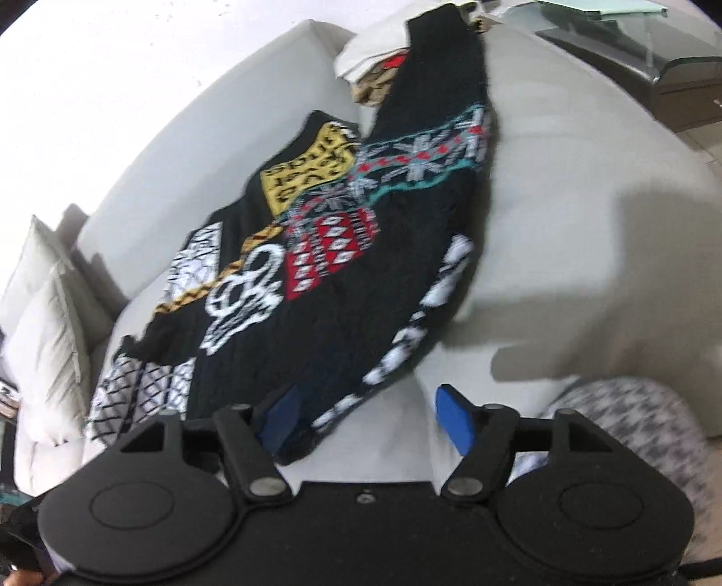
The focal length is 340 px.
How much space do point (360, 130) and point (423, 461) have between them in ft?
1.538

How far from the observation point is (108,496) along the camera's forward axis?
4.3 centimetres

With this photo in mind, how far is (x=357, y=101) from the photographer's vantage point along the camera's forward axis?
404mm

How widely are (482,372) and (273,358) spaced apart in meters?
0.182

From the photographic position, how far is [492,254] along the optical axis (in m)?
0.219

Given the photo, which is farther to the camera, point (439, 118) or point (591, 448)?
point (439, 118)

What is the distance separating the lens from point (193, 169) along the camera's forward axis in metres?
0.546

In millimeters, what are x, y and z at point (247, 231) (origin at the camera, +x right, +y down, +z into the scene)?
(-180, -131, 468)

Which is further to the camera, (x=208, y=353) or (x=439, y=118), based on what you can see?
(x=208, y=353)

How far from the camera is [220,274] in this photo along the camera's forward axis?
0.464m

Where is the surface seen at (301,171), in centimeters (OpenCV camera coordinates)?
(-10.1, -22.2, 46.3)

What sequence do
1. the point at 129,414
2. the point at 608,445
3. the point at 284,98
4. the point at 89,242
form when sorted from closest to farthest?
the point at 608,445
the point at 129,414
the point at 284,98
the point at 89,242

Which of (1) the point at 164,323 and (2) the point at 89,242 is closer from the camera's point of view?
(1) the point at 164,323

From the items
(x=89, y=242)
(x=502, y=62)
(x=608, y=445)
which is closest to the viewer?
(x=608, y=445)

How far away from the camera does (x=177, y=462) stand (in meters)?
0.059

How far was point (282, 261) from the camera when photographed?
391 mm

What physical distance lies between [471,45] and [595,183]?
0.784 feet

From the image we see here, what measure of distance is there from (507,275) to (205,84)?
62.8 centimetres

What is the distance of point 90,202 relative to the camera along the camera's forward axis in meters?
0.663

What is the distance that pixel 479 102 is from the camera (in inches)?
9.59

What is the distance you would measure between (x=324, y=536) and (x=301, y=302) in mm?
279

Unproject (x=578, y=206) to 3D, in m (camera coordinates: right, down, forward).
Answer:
(0.138, -0.075, 0.181)

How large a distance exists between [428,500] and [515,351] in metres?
0.154
